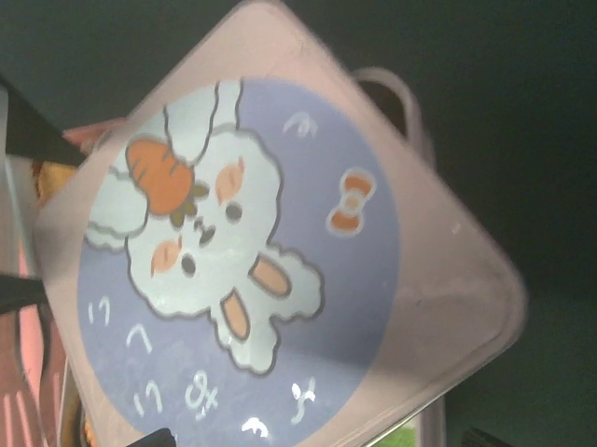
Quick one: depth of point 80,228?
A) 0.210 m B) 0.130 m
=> A)
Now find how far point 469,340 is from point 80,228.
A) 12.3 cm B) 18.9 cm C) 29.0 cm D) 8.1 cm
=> B)
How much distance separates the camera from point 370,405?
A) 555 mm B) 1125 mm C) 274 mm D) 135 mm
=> D)
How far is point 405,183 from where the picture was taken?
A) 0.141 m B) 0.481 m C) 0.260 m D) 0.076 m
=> A)
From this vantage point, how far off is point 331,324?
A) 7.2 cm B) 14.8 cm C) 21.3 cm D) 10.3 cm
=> B)
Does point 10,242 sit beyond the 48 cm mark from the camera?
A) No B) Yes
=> A)
